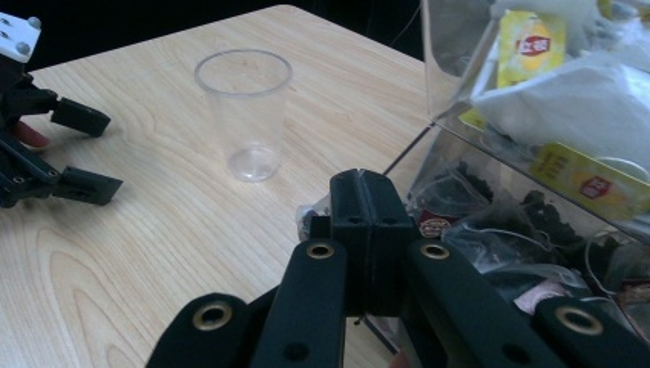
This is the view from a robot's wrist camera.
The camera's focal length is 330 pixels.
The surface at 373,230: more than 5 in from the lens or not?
Nope
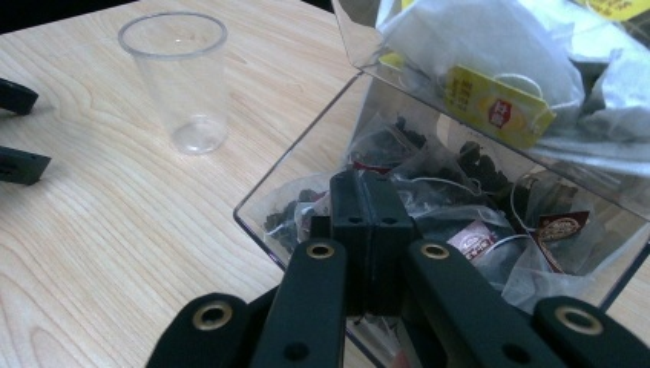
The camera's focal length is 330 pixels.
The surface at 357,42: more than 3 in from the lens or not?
Yep
